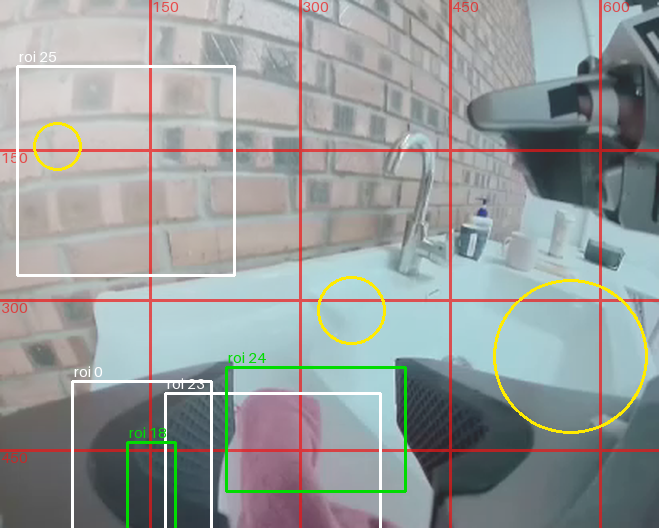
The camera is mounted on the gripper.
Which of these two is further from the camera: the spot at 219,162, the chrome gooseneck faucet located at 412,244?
The chrome gooseneck faucet located at 412,244
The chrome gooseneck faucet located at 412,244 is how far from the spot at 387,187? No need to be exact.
Around 12cm
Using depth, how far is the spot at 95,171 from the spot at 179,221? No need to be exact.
Around 11cm
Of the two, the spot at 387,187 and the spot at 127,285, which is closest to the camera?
The spot at 127,285
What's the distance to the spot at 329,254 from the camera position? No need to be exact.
Around 42cm
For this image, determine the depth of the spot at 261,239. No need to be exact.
Around 34cm
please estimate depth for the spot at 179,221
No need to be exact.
Around 26cm
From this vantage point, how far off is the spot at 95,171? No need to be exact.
Around 18cm
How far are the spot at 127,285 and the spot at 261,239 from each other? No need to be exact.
Around 19cm
